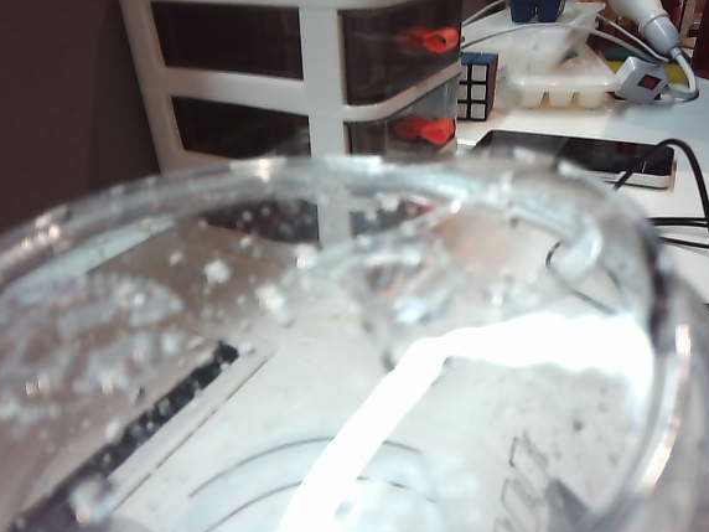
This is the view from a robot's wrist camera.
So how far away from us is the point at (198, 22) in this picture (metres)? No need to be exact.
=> It's about 0.31 metres away.
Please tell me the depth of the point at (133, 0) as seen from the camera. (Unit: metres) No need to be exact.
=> It's 0.32 metres away.
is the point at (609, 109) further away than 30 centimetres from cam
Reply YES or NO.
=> YES
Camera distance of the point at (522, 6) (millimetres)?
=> 634 millimetres.
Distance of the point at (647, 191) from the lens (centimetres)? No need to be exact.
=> About 43 centimetres from the camera.
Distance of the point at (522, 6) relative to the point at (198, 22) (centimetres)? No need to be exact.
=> Best guess: 46 centimetres.
